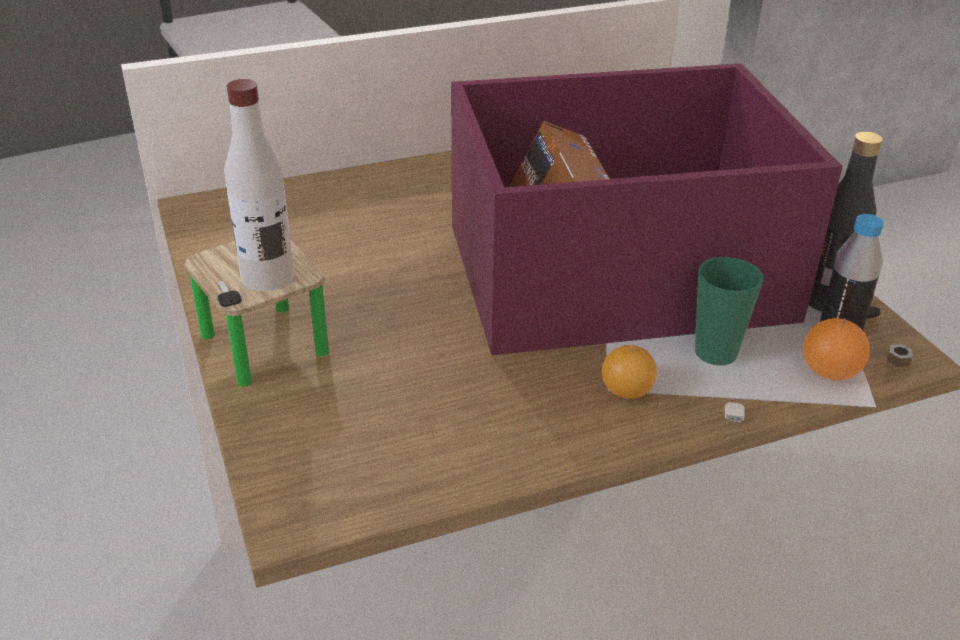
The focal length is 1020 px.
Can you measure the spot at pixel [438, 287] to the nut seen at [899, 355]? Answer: About 0.57 meters
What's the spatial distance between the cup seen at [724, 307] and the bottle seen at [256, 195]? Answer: About 0.53 meters
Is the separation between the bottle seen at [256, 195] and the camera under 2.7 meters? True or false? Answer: True
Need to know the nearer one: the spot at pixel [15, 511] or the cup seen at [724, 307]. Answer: The cup seen at [724, 307]
